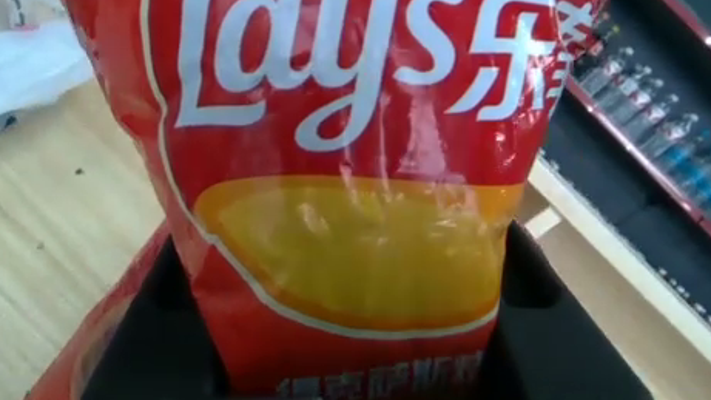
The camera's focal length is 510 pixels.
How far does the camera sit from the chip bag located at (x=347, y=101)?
2.4 in
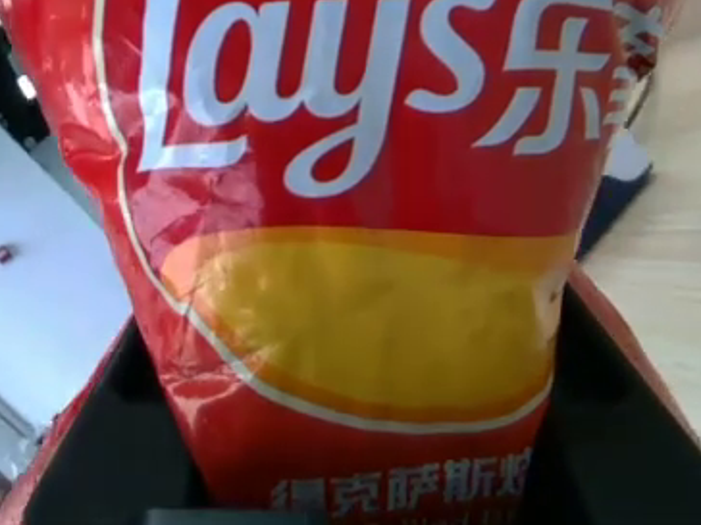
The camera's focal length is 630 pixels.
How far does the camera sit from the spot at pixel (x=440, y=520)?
3.1 in
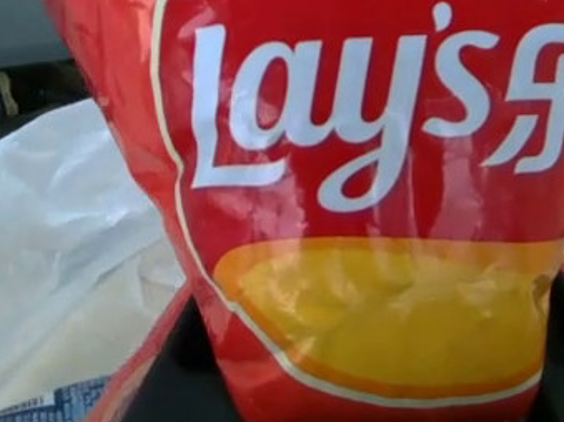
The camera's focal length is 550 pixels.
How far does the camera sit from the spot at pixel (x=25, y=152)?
9.4 in
